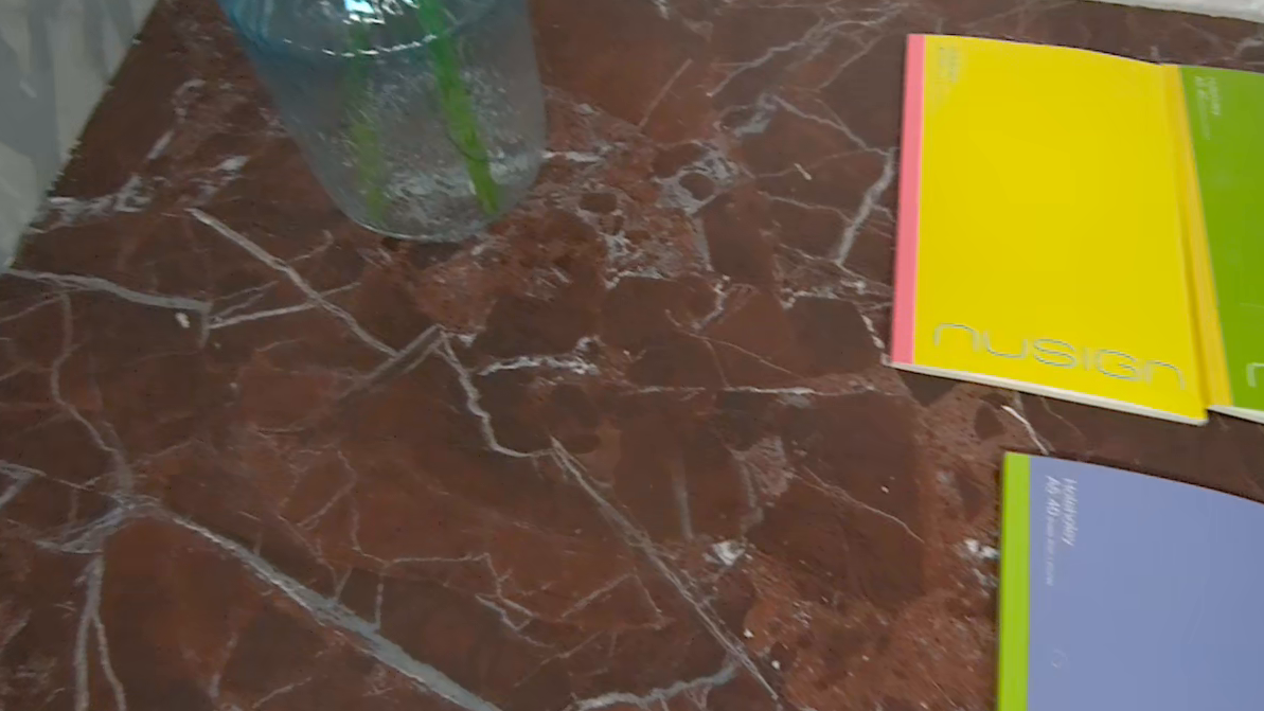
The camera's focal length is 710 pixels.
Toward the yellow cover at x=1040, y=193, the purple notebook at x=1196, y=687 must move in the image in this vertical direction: up.
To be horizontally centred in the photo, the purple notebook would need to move left.
